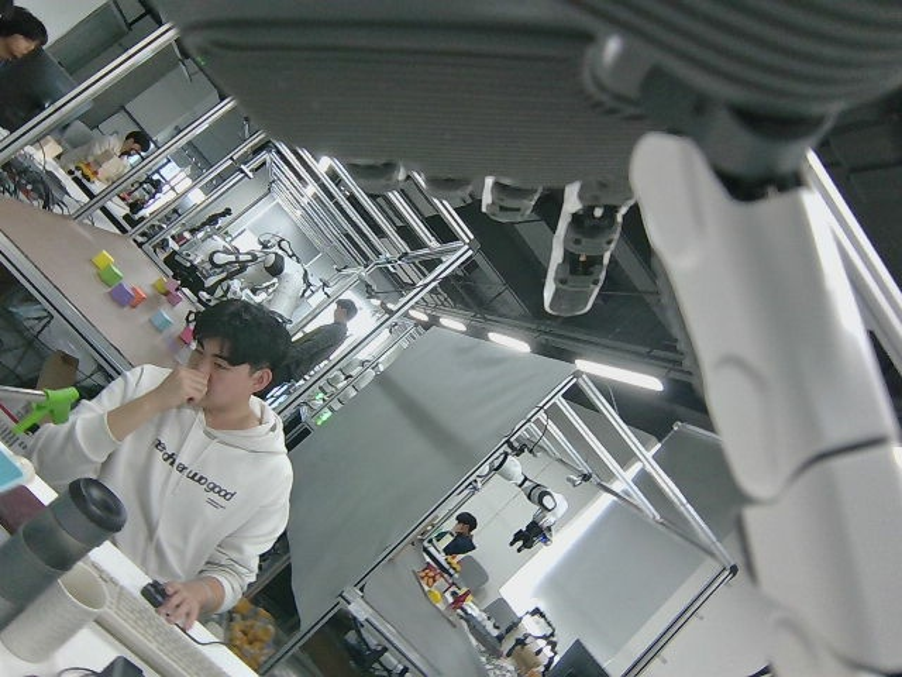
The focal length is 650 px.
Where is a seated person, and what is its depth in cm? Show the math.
Position in the image: (183, 466)
Edges: (138, 367), (268, 549)
Apparent span = √((268 - 138)² + (549 - 367)²) = 224 px
True span ≈ 50.3 cm
Distance = focal length · true span / apparent span = 650 · 50.3 / 224 = 146.0 cm
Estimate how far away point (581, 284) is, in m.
0.22
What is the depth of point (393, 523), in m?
2.53
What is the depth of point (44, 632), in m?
0.79
